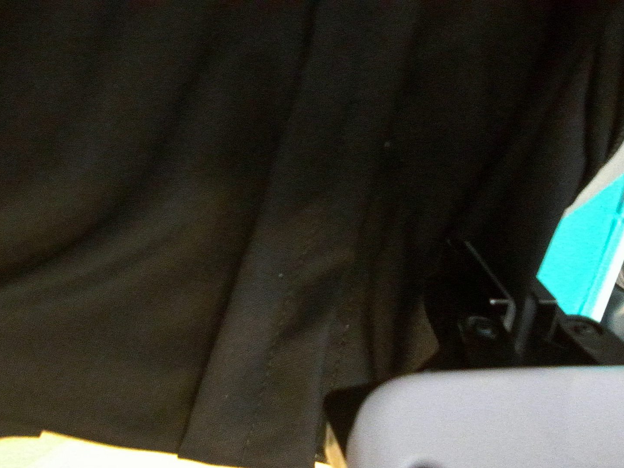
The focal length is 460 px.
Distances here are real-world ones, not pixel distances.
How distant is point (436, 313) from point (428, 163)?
63 millimetres

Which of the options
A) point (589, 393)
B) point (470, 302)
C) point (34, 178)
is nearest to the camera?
point (589, 393)

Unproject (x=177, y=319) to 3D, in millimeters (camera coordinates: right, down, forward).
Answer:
(-55, 35, 184)

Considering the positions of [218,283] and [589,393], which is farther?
[218,283]

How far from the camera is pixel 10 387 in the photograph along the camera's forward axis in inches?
6.96

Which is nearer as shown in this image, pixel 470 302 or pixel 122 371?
pixel 470 302

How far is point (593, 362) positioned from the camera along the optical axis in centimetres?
10.5

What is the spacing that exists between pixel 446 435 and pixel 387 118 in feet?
0.43

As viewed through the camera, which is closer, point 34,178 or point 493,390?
point 493,390

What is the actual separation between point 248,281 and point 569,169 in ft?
0.37

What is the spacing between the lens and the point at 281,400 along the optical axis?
177 millimetres

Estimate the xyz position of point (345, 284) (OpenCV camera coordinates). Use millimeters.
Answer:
(13, 20, 181)

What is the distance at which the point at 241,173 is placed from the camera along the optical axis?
18.2 cm

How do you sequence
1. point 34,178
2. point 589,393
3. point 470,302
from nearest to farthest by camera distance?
point 589,393
point 470,302
point 34,178

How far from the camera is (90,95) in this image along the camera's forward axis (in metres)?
0.17

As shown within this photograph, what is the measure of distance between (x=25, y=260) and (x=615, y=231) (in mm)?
288

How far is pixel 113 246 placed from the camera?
177 mm

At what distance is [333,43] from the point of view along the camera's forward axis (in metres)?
0.18

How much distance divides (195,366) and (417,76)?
145mm

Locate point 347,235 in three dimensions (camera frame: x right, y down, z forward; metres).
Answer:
(0.014, 0.001, 0.179)

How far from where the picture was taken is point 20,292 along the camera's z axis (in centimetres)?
17.4

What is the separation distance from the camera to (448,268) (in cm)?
15.0

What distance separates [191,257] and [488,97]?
5.05 inches
